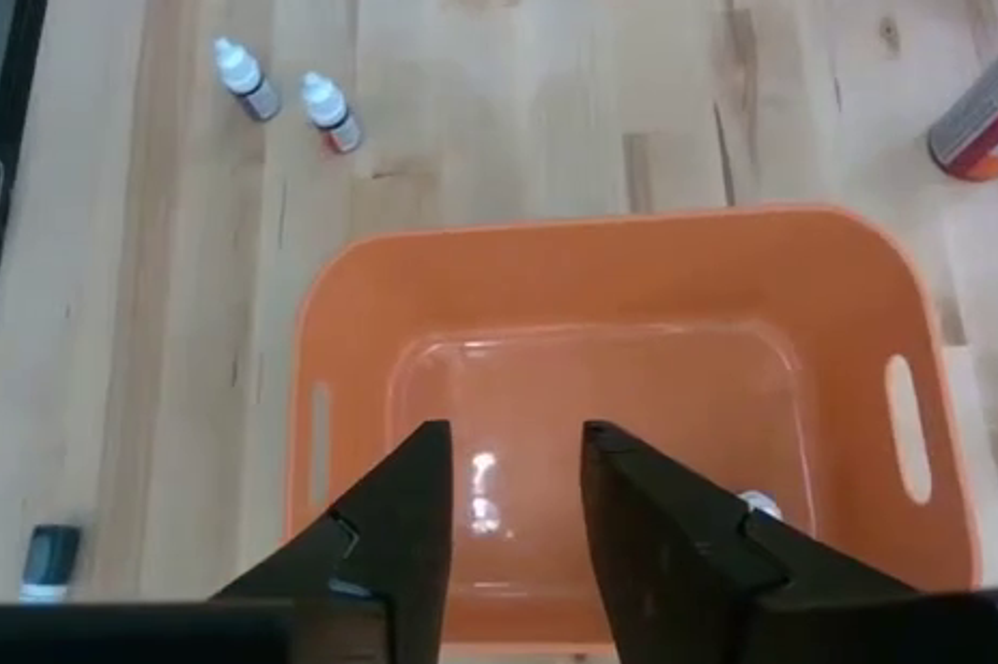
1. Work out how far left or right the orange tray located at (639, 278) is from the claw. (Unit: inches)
About 2.2 inches right.
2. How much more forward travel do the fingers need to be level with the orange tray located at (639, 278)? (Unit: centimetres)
Around 16.5 centimetres to go.
